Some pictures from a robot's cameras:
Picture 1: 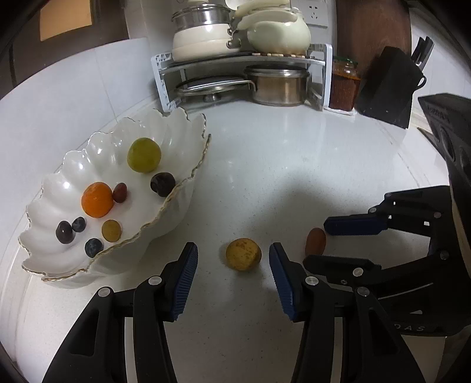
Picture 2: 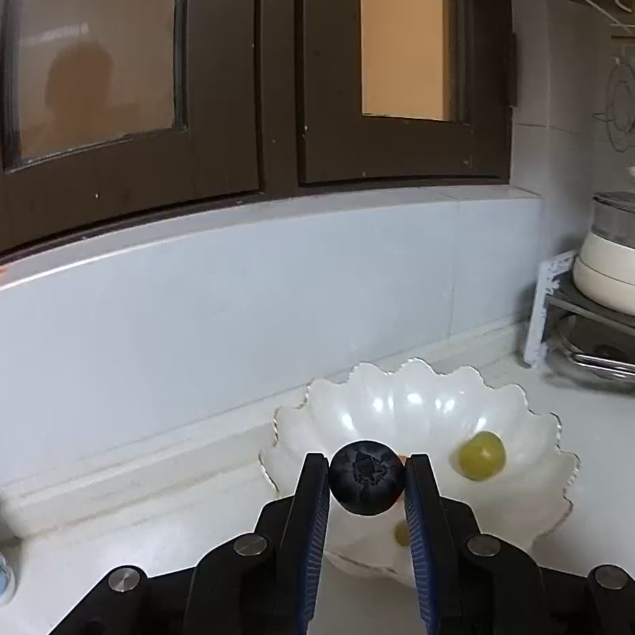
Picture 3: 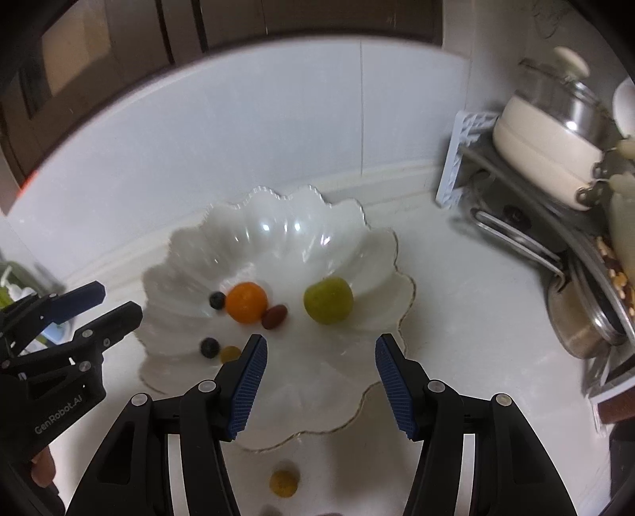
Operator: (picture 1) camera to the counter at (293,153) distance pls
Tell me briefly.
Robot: About 0.246 m from the camera.
